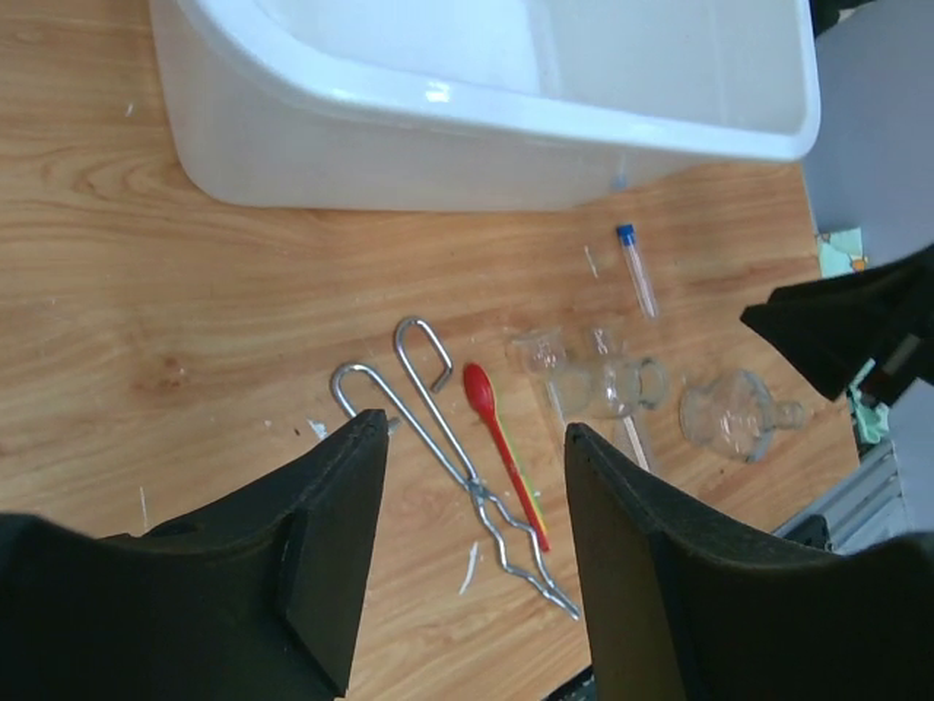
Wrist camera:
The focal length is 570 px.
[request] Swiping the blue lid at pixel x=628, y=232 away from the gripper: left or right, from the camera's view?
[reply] right
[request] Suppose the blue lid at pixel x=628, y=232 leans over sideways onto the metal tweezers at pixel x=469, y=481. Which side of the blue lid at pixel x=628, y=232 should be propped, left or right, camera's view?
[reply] left
